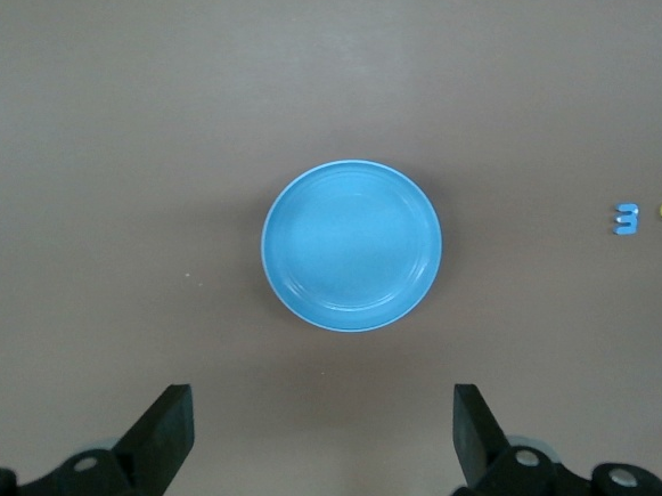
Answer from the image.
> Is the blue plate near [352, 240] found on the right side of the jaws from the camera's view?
Yes
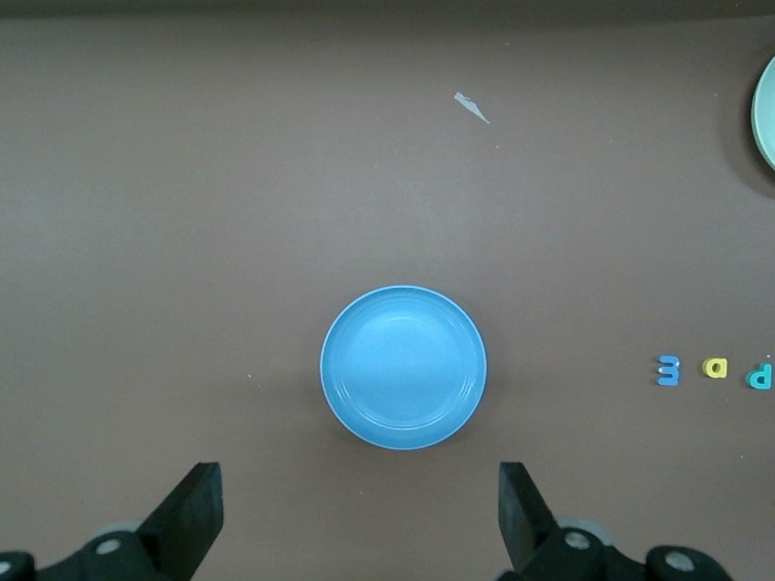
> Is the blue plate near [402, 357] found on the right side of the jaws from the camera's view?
Yes
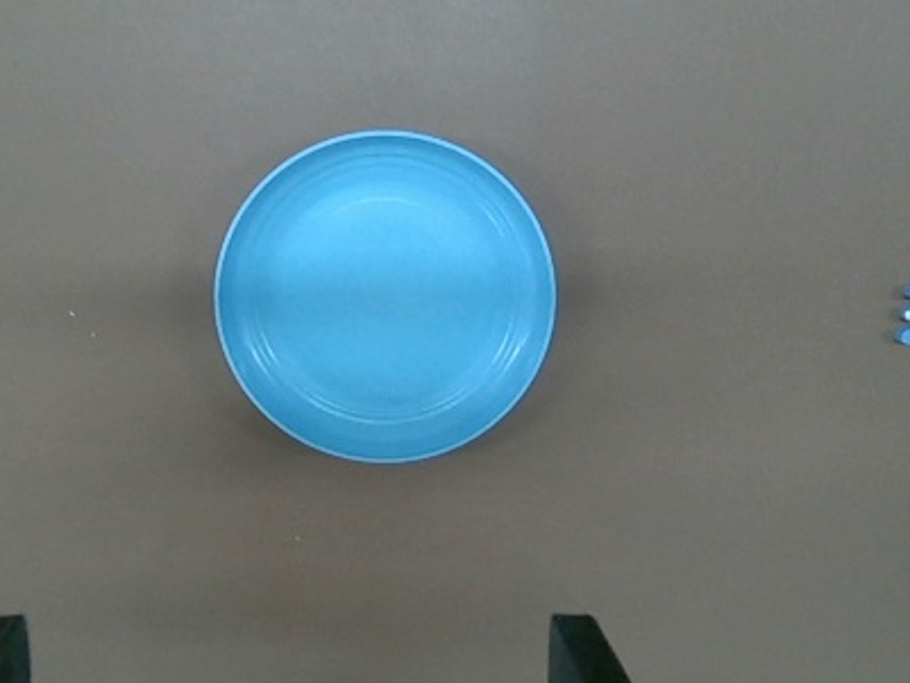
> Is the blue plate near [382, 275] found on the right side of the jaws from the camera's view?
Yes
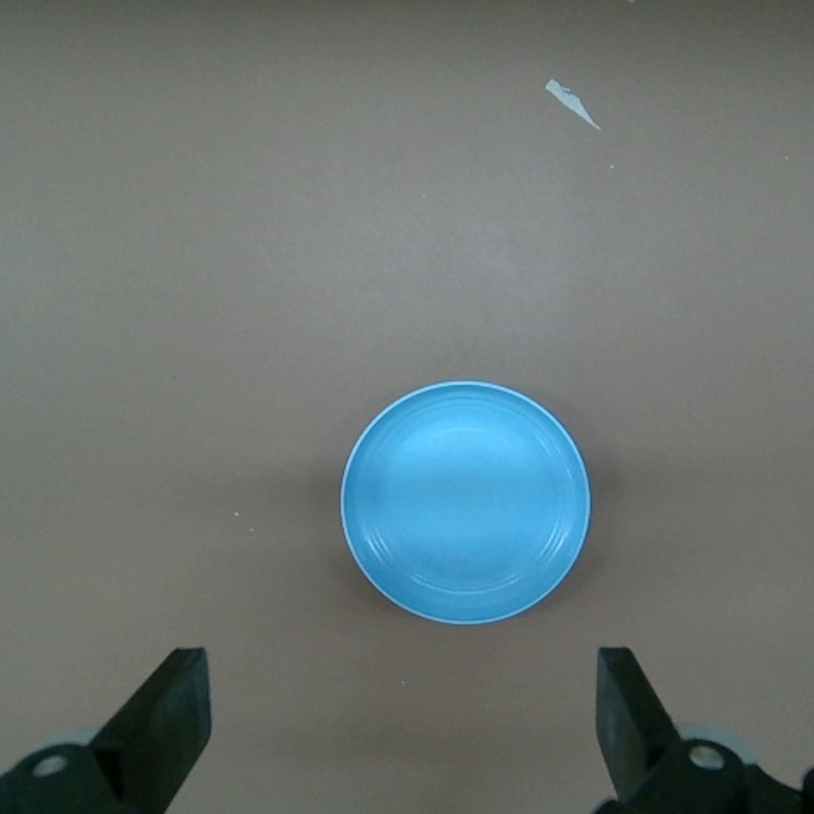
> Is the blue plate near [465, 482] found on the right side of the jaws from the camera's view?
Yes
